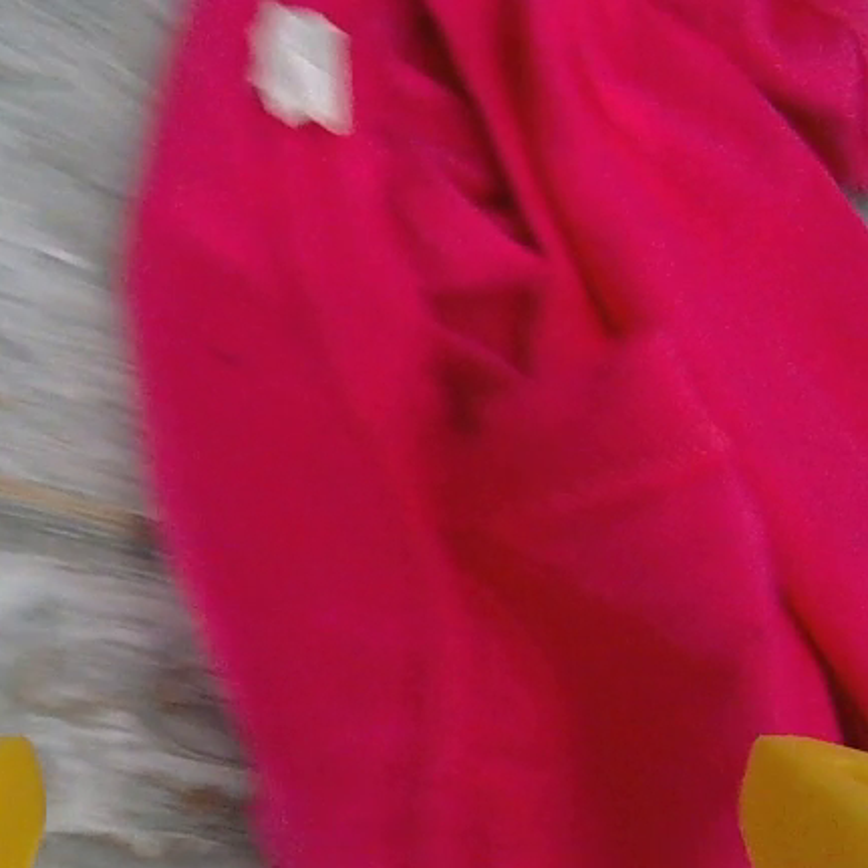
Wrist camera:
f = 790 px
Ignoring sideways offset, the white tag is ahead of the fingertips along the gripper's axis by 12 cm.
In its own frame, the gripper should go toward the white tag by 2 cm to the left and 8 cm up.
